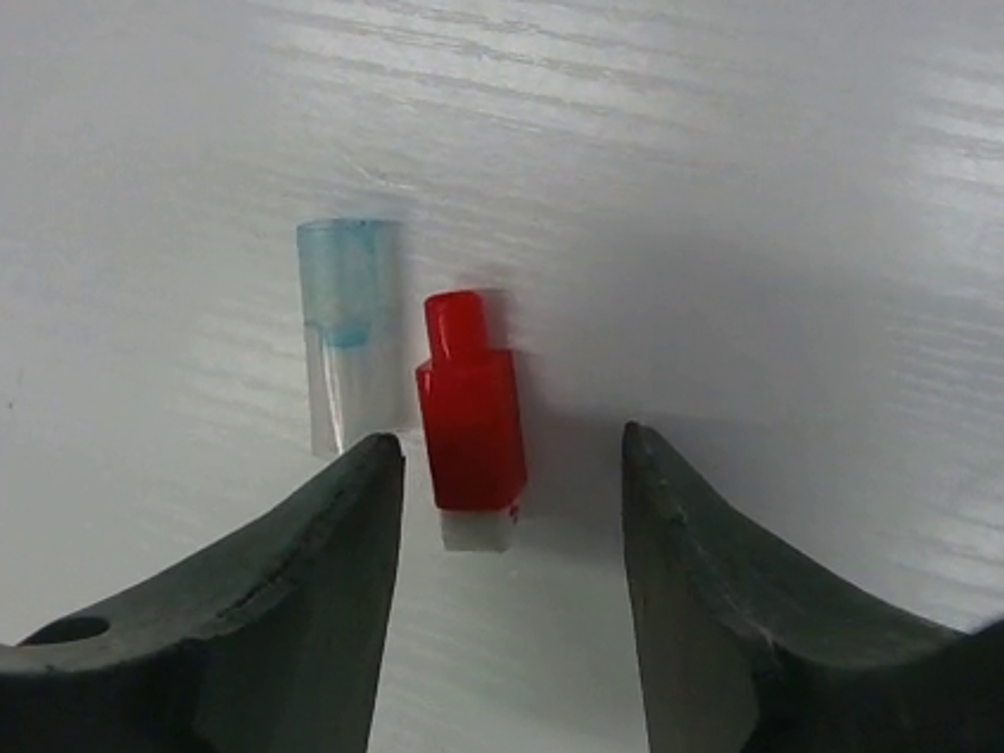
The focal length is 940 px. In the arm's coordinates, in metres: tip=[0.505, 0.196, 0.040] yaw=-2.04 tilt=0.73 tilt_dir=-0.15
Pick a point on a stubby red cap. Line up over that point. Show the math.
Stubby red cap: at (471, 431)
Where the gripper would land: (510, 450)
Error right in the picture ≈ -0.005 m
Error up in the picture ≈ 0.004 m
Picture right, in the arm's axes = (cos(yaw), sin(yaw)) = (cos(-2.04), sin(-2.04)) = (-0.452, -0.892)
Picture up, in the arm's axes = (-sin(yaw), cos(yaw)) = (0.892, -0.452)
Move = error right × picture right + error up × picture up = -0.005 × (-0.452, -0.892) + 0.004 × (0.892, -0.452) = (0.006, 0.003) m
New position = tip + move = (0.505, 0.196) + (0.006, 0.003) = (0.511, 0.199) m
Length of the move = √(0.006² + 0.003²) = 0.007 m
Lined up before the move (within 0.02 m)? 0.007 < 0.02, so yes
